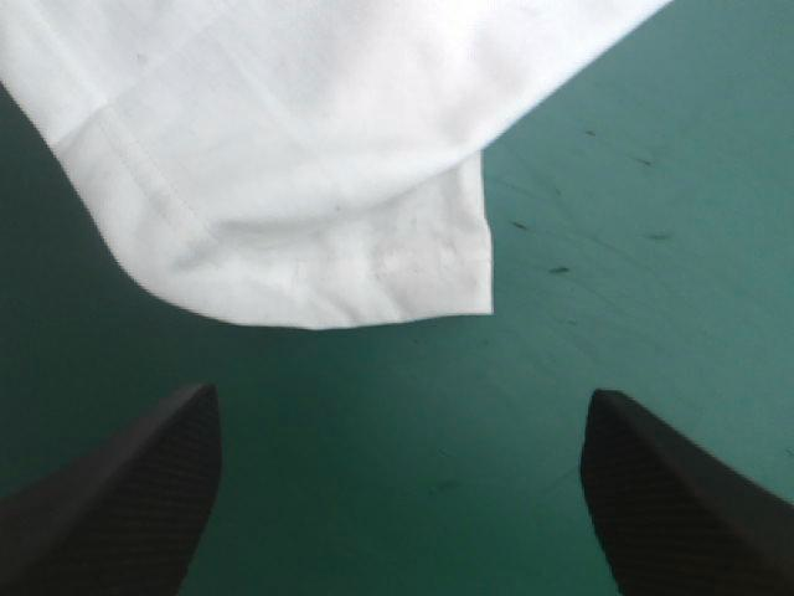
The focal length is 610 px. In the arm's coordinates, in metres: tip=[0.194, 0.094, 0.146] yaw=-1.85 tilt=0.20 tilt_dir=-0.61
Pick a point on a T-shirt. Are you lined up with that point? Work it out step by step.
T-shirt: at (285, 150)
Spot straight below the gripper: (385, 334)
Error right in the picture ≈ -0.029 m
Error up in the picture ≈ 0.054 m
Picture right, in the arm's axes = (cos(yaw), sin(yaw)) = (cos(-1.85), sin(-1.85)) = (-0.276, -0.961)
Picture up, in the arm's axes = (-sin(yaw), cos(yaw)) = (0.961, -0.276)
Move = error right × picture right + error up × picture up = -0.029 × (-0.276, -0.961) + 0.054 × (0.961, -0.276) = (0.060, 0.013) m
Target = tip + move = (0.194, 0.094) + (0.060, 0.013) = (0.254, 0.107) m
Length of the move = √(0.060² + 0.013²) = 0.061 m
Lined up (within 0.02 m)? 0.061 ≥ 0.02, so no
